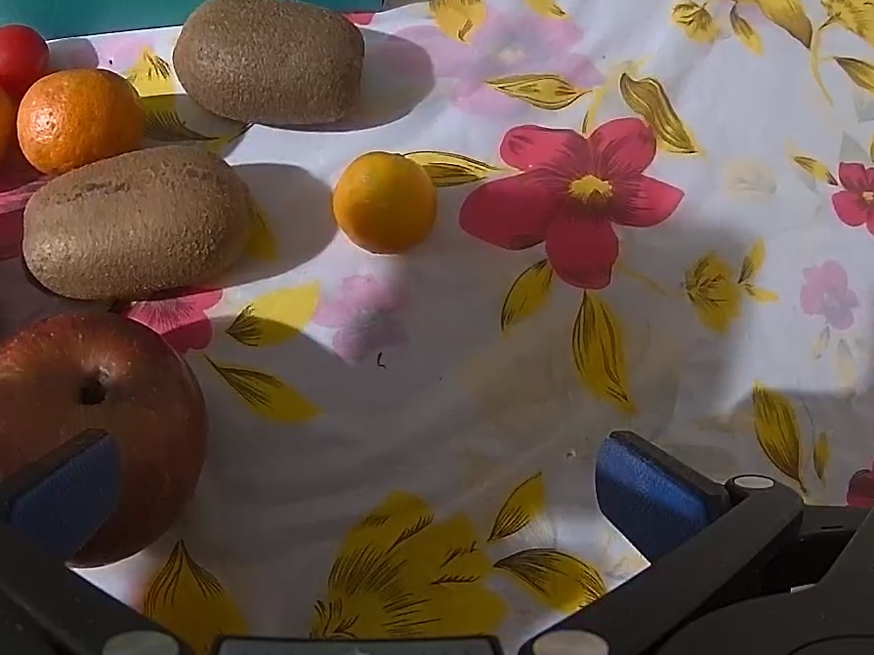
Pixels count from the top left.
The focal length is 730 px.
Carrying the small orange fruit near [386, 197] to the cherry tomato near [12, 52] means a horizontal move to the left in the frame.
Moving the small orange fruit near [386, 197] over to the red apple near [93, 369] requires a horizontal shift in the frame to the left.
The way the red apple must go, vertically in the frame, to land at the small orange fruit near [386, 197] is up.
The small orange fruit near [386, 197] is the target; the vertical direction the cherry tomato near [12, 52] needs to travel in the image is down.
